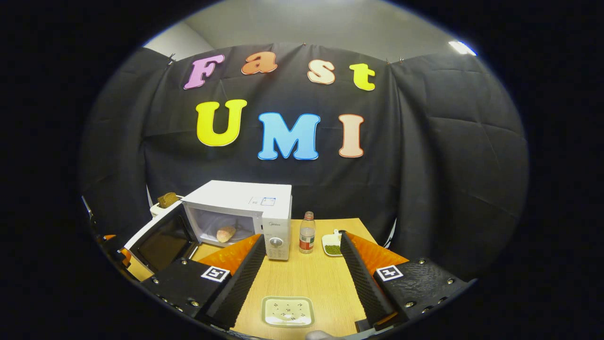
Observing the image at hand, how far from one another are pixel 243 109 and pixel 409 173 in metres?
1.058

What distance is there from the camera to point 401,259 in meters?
0.078

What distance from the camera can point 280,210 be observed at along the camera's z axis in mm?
459

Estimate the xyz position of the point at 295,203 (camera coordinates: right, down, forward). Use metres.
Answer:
(-0.045, 0.208, 0.900)

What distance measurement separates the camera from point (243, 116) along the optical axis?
772 mm

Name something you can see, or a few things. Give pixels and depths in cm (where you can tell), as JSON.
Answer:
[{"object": "white microwave", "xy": [264, 208], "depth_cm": 46.2}, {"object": "white square plate", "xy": [288, 311]}, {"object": "bottle", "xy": [307, 233], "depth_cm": 52.0}]

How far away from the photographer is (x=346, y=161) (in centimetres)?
89.2

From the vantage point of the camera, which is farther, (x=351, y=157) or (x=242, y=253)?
(x=351, y=157)

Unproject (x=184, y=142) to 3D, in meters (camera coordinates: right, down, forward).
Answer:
(-0.757, -0.222, 0.731)

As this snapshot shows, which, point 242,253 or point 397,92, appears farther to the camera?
point 397,92

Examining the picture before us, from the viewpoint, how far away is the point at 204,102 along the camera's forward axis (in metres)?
0.702

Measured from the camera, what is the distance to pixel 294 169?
0.870m

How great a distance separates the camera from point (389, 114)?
845 millimetres

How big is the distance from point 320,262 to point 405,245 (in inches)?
23.12

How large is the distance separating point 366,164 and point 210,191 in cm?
88.5

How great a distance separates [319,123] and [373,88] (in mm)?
530

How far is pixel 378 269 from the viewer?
67mm
